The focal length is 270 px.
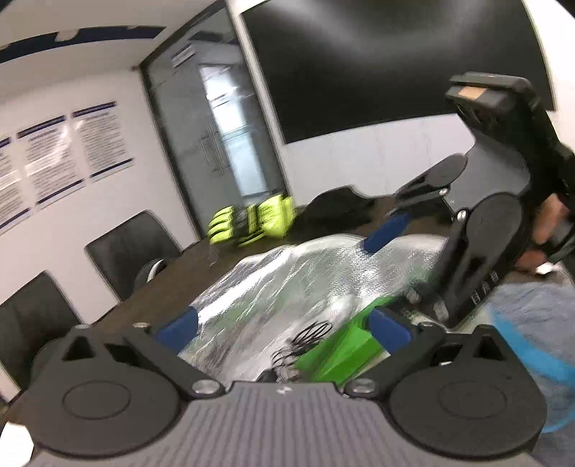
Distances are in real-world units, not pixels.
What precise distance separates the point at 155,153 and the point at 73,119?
1143mm

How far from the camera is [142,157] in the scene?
2.672 metres

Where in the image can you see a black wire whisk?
[302, 341]

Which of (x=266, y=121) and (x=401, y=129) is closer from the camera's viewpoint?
(x=401, y=129)

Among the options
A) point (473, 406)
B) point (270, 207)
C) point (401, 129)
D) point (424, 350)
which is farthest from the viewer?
point (401, 129)

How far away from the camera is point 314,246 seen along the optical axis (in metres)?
0.394

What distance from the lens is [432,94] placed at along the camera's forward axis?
1.495 meters

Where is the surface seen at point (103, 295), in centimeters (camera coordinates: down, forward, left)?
(54.3, 223.1, 186.6)

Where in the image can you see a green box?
(344,352)

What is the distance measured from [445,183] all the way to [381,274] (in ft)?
0.776

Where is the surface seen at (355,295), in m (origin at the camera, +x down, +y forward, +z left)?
(0.082, 0.393, -0.104)

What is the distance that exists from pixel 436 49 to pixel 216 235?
6.208 ft

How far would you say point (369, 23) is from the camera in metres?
1.404

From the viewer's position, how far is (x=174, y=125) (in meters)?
2.790

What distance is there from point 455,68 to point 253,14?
66.76 inches

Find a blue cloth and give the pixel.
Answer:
[531,323]

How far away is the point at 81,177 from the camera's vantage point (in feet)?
6.761

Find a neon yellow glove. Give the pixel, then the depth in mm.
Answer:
[251,223], 849 mm

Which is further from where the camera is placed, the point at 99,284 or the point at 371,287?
the point at 99,284

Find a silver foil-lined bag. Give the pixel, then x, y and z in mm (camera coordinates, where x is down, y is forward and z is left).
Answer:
(287, 280), at (55, 379, -1)

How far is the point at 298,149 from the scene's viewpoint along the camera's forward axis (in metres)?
2.234

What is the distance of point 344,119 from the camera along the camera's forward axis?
1.903 meters
